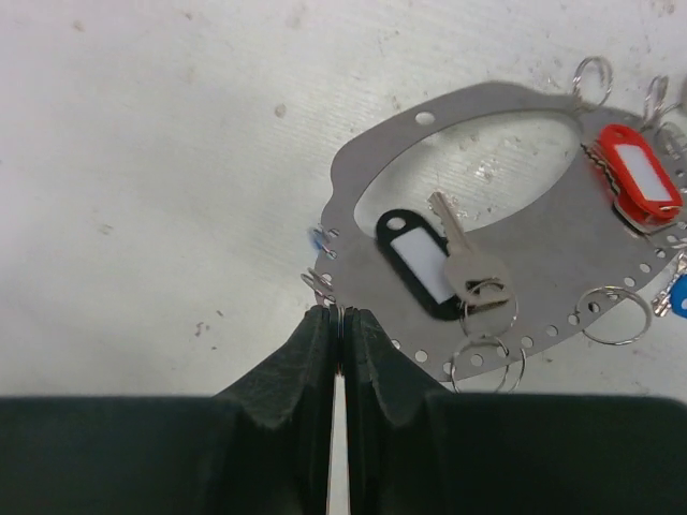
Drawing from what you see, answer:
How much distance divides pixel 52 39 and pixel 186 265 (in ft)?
0.524

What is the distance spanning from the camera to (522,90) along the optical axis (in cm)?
22.4

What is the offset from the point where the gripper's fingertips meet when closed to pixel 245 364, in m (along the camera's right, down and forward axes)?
(-0.054, 0.042, 0.114)

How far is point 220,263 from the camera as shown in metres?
0.263

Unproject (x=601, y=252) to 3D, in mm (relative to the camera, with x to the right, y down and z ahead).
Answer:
(108, -2, 192)

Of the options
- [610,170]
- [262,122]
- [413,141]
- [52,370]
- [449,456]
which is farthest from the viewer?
[52,370]

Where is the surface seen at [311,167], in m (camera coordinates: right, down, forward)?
(-0.017, -0.048, 0.249)

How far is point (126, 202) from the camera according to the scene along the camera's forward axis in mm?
273

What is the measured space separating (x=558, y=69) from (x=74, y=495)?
0.821ft

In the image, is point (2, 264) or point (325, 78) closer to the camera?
point (325, 78)

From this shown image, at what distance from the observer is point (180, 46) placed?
26.1cm

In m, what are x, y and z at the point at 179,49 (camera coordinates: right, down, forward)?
(-0.092, -0.117, 0.261)

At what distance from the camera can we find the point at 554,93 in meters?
0.222

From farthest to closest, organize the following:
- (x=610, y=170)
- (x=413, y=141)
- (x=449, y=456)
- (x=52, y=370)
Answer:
1. (x=52, y=370)
2. (x=413, y=141)
3. (x=610, y=170)
4. (x=449, y=456)

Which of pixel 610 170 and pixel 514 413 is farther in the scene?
pixel 610 170

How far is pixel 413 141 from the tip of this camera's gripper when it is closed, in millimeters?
118

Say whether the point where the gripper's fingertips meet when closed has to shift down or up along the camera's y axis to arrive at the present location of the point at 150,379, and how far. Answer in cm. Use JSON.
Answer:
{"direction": "down", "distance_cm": 5.4}

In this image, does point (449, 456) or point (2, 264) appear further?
point (2, 264)

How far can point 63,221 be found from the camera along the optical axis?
28.3 cm

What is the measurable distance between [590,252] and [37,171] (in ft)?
1.016

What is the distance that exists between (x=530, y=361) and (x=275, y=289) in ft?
0.452

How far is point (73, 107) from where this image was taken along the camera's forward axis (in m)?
0.277

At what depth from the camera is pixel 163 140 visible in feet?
0.873

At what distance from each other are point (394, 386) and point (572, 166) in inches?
6.98

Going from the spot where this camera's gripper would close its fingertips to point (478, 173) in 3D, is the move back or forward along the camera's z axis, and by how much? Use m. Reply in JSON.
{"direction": "forward", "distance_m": 0.082}

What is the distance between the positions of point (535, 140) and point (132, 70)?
225 millimetres

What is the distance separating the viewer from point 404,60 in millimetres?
236
